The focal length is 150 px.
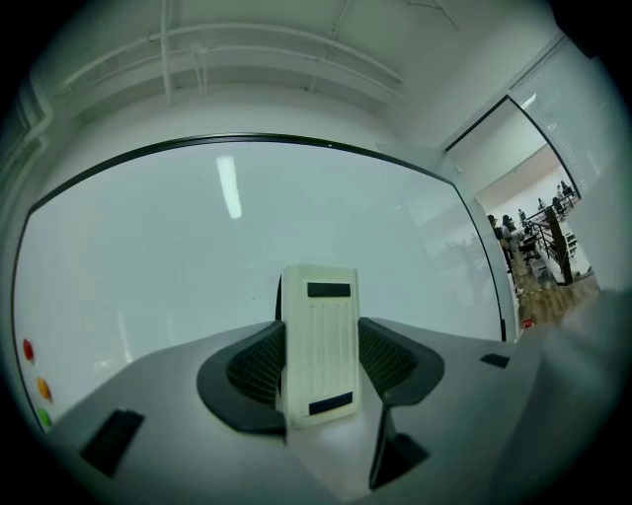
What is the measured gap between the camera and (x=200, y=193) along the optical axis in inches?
4.93

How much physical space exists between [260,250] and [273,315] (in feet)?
0.191

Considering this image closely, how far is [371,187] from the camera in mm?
215

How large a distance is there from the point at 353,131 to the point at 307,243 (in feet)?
4.539

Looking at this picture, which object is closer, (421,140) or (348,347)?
(348,347)

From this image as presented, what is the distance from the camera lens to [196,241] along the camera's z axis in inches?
4.40

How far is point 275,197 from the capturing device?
0.153 meters

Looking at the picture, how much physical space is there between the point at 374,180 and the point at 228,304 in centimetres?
25.9

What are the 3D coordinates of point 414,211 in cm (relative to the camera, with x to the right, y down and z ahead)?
(17.5, -7.3, 23.8)

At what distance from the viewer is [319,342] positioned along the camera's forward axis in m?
0.089

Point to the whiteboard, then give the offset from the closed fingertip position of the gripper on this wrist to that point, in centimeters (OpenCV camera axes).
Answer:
(197, 257), offset (-11.2, -4.8, -0.2)

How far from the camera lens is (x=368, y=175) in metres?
0.225

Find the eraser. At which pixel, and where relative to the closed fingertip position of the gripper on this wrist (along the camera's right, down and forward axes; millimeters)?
(319, 345), offset (-7, 9, -21)

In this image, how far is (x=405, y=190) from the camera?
0.251 metres

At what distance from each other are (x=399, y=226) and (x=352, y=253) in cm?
10.6

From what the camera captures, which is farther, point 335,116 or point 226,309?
point 335,116

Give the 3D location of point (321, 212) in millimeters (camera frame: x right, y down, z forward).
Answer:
(4, -45, 167)

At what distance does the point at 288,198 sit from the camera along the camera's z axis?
0.158m

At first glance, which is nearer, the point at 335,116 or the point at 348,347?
the point at 348,347
